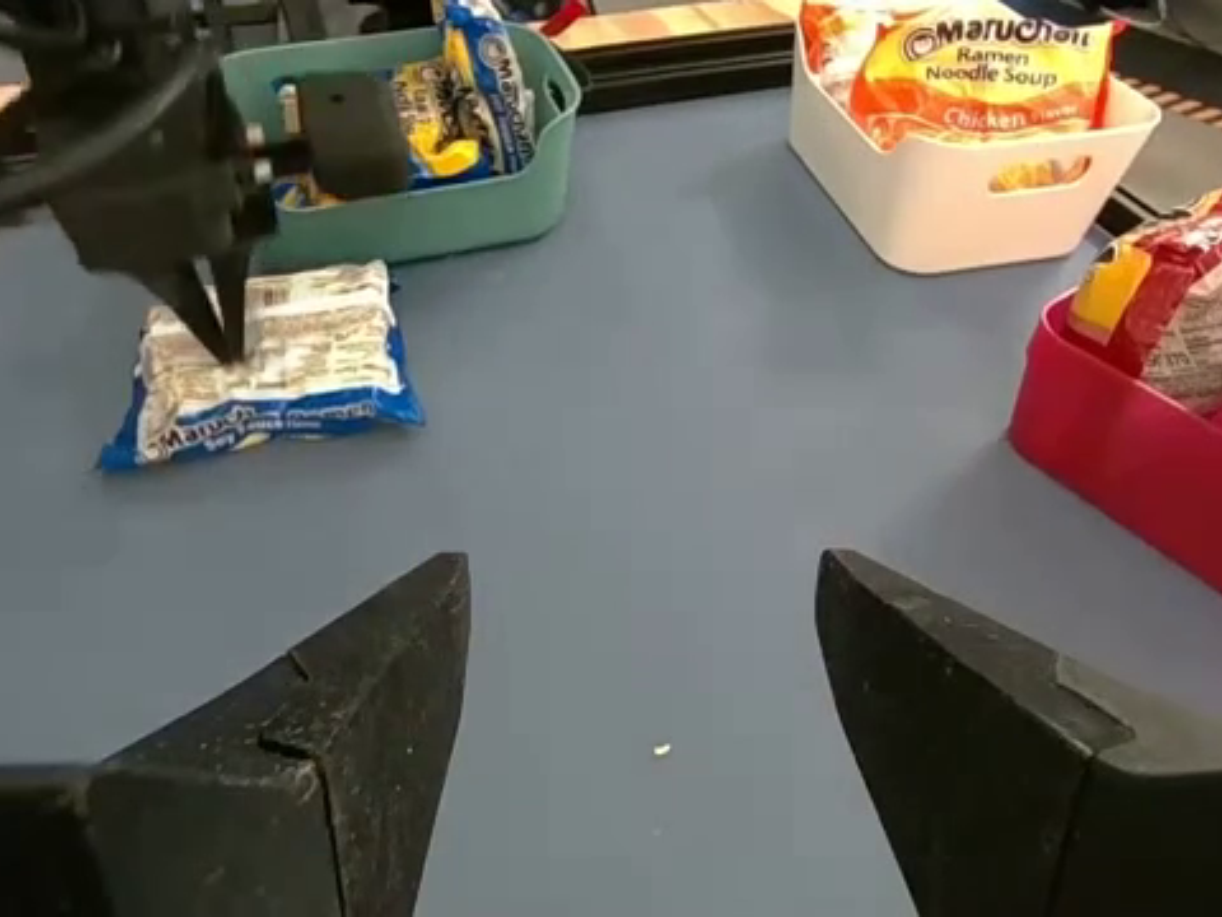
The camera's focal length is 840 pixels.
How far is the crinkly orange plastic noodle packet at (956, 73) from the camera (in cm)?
43.7
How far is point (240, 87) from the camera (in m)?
0.487
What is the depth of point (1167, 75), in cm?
266.3
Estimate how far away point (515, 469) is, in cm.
37.5
